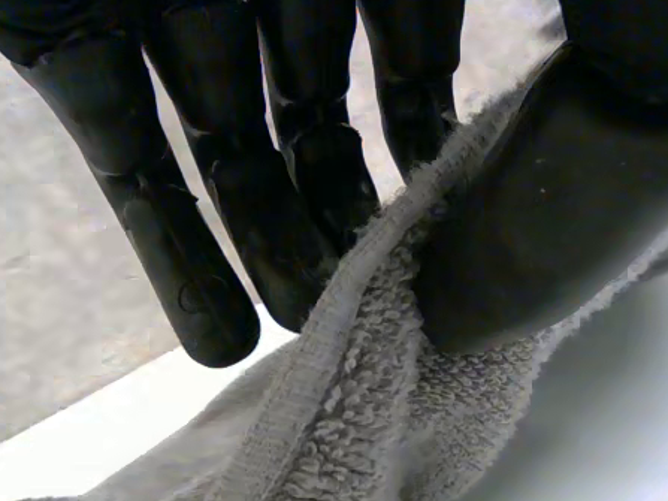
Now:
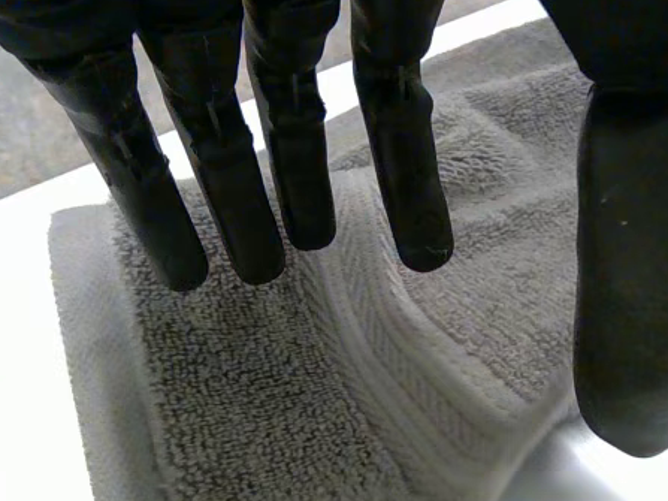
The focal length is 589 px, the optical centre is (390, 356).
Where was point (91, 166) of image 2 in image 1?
out of view
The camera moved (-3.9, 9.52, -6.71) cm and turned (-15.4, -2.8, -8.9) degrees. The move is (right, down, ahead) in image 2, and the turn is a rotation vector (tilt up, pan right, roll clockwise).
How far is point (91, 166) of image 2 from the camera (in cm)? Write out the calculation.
In image 1: out of view, so can't triangulate
Depth by eye: about 61.0 cm
